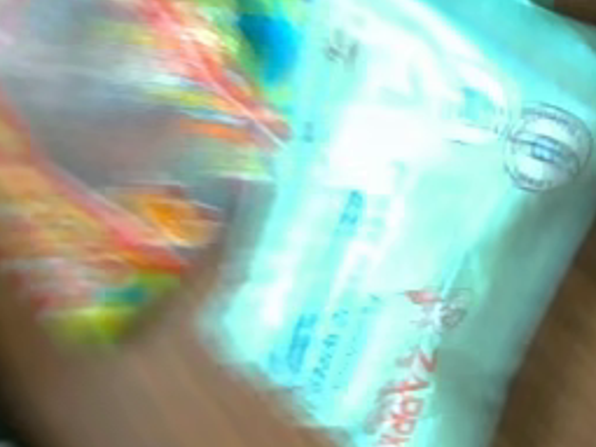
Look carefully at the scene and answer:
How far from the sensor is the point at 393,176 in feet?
0.486

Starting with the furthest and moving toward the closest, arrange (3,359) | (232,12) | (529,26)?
(3,359), (232,12), (529,26)

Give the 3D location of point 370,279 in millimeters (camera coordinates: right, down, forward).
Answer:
(15, 11, 158)

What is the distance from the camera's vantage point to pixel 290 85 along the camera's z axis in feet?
0.585

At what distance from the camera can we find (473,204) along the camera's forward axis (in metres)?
0.139

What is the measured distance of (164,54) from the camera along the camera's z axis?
196mm

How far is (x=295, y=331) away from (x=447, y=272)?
43 millimetres

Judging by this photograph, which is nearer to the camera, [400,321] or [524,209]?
[524,209]

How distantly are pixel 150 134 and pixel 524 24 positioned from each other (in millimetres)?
116

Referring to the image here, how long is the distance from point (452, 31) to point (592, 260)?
0.060 metres

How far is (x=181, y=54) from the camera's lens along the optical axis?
0.636 ft

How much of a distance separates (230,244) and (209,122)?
50mm

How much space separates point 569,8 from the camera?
0.145 m

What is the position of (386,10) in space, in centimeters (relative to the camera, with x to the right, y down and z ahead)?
(1.7, -4.0, 14.1)

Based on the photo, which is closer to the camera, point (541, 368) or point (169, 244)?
point (541, 368)

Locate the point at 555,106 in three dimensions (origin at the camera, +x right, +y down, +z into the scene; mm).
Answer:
(43, -20, 125)

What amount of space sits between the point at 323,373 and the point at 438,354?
29 millimetres

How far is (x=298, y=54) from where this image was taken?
0.576 ft

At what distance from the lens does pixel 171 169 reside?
0.216 metres

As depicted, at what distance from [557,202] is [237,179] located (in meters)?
0.098

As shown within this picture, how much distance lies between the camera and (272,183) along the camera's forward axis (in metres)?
0.205

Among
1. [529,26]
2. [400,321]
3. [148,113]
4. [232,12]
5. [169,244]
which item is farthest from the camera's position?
[169,244]

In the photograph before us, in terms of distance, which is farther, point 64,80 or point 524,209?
point 64,80
